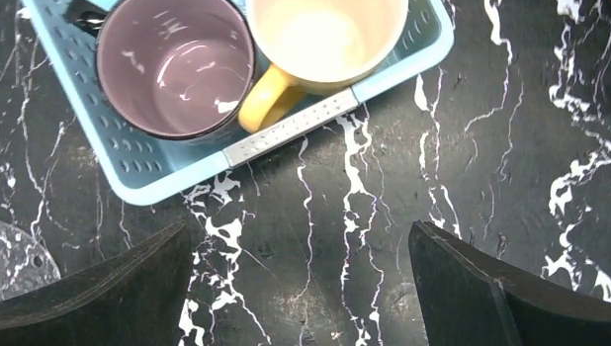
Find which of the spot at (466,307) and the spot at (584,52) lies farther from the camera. The spot at (584,52)
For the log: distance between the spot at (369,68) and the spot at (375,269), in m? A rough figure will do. 0.16 m
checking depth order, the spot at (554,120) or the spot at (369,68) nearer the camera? The spot at (369,68)
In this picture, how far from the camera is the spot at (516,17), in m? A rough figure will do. 0.31 m
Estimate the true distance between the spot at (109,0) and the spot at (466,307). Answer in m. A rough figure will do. 0.33 m
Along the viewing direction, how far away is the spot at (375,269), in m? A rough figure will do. 0.32 m
